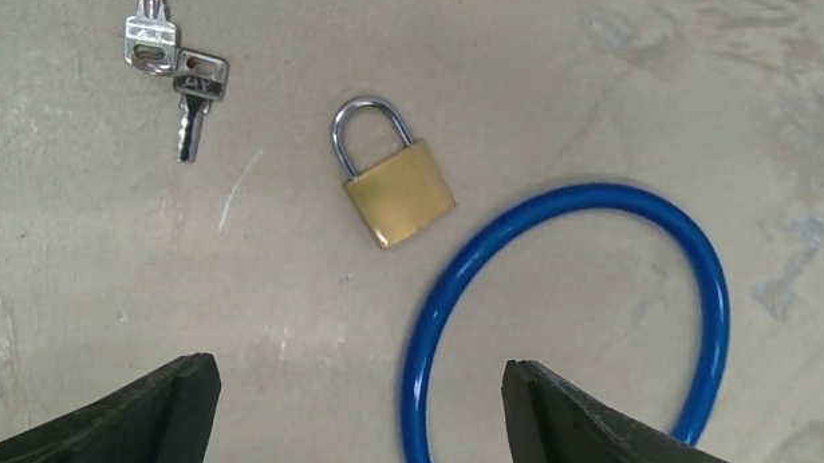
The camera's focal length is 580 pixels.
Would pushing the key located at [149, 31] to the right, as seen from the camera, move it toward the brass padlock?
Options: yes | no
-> yes
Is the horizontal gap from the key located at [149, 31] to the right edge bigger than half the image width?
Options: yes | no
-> yes
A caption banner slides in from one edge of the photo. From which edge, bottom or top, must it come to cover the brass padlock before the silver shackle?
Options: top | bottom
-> bottom
